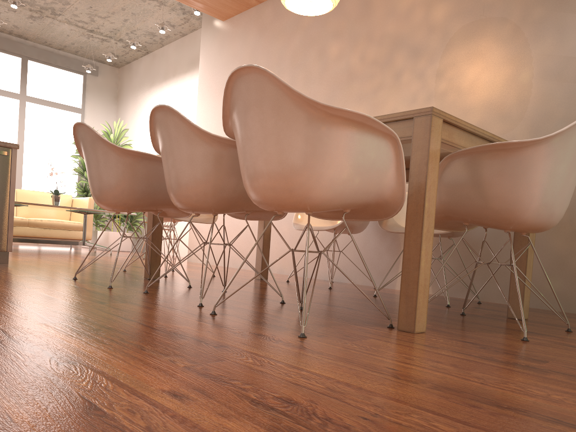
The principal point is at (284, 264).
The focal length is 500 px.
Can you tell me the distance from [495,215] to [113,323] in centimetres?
147

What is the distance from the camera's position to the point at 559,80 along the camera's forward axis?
10.0 feet

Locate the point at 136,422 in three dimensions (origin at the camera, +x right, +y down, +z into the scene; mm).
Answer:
(-224, 241, 755)

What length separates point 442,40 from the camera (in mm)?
3643

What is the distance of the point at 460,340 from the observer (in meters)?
1.72

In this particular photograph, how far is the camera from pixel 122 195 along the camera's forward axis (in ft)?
8.70

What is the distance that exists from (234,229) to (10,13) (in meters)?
5.13

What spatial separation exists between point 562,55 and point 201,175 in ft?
7.93

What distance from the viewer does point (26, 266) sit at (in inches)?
141

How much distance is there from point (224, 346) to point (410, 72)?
3224 mm

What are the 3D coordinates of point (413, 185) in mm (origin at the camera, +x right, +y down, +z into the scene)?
(470, -285, 1804)

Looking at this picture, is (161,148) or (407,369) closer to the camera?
(407,369)

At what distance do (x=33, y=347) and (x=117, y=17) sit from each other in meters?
7.29

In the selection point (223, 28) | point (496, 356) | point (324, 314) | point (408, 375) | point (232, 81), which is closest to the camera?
point (408, 375)

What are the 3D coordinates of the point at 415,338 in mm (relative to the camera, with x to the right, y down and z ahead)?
(448, 253, 1692)

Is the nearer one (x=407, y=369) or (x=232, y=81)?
(x=407, y=369)

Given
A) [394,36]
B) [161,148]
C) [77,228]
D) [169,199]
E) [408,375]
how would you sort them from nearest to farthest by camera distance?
[408,375] < [161,148] < [169,199] < [394,36] < [77,228]

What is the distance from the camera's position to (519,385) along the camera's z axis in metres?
1.15

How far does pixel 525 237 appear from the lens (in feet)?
7.97

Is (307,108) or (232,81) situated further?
(232,81)

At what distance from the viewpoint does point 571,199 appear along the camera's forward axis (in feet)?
9.80

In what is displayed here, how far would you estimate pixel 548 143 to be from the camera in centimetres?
181

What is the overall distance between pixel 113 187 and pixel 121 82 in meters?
7.58
